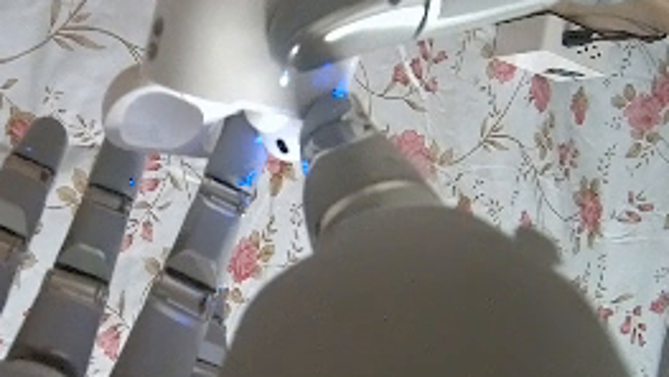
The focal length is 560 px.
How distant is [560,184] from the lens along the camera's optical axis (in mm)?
977

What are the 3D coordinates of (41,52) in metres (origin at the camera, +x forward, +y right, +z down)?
(0.512, -0.281, -0.125)

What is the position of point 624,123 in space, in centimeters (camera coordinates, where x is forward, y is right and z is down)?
(104.5, 42.4, -8.3)

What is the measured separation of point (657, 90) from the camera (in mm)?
1071

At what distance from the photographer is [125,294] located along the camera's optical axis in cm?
57.6

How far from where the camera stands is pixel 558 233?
0.98 metres

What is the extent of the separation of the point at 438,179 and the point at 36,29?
1.763ft

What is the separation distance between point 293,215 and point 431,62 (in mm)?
270

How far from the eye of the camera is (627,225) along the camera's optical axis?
41.69 inches

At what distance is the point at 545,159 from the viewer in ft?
3.13

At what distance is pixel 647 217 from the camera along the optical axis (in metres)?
1.08

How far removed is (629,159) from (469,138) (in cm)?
33.2

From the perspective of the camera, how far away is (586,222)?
101.0 cm

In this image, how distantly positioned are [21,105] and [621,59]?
0.88 metres
